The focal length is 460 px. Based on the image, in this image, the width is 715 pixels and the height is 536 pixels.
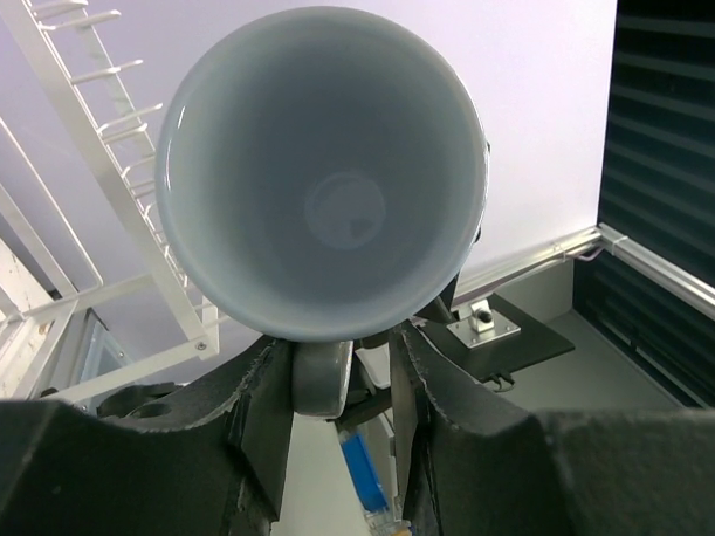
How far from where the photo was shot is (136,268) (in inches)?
27.42

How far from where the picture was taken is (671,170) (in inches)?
112.12

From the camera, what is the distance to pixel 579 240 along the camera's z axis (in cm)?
94.1

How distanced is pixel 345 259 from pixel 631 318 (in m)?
4.19

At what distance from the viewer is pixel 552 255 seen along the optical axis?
933 millimetres

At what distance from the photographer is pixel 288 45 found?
12.3 cm

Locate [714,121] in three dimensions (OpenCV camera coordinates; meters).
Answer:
(1.995, -0.821, 2.486)

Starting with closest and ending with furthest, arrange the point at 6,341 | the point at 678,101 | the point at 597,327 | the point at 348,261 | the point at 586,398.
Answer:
the point at 348,261
the point at 6,341
the point at 678,101
the point at 586,398
the point at 597,327

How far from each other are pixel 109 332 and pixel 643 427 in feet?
2.71

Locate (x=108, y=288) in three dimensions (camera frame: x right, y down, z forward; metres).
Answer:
(-0.267, 0.022, 0.490)

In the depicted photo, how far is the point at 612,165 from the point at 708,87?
865mm

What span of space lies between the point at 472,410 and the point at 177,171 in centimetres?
9.6

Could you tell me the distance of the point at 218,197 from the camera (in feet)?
0.44

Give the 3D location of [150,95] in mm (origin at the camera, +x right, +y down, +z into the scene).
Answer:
(-267, -222, 590)

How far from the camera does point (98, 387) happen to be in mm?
348

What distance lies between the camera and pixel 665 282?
823 millimetres

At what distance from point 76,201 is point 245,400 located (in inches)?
25.77

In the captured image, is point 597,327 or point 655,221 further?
point 597,327

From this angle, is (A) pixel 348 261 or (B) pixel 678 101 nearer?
(A) pixel 348 261

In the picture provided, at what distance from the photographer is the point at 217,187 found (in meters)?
0.13

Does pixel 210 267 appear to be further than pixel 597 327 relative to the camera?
No

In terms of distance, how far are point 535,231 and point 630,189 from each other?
284.1 centimetres

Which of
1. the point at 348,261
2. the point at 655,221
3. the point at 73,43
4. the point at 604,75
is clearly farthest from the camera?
the point at 655,221
